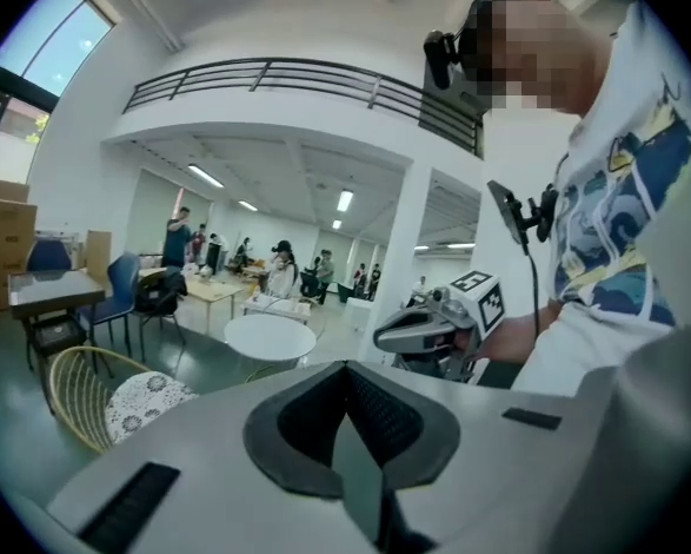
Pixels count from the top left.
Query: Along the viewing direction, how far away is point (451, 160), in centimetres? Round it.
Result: 163 centimetres
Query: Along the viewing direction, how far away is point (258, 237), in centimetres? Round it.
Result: 480 centimetres
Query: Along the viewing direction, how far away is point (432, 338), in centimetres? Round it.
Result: 23 centimetres
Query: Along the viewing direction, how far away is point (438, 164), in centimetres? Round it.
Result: 163 centimetres
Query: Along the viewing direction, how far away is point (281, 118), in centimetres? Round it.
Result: 140 centimetres
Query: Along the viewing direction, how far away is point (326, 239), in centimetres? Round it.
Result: 483 centimetres
